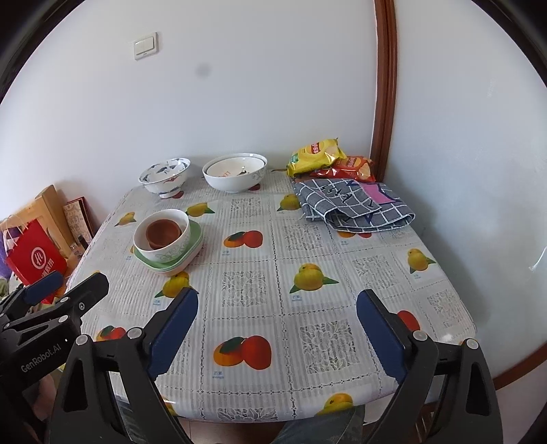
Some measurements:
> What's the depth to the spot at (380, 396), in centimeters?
20.3
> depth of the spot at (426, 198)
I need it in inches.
20.8
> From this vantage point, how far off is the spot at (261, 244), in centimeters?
43.5
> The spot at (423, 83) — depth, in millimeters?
398
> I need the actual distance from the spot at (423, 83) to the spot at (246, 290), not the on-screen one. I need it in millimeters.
739
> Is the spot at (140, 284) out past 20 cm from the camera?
Yes
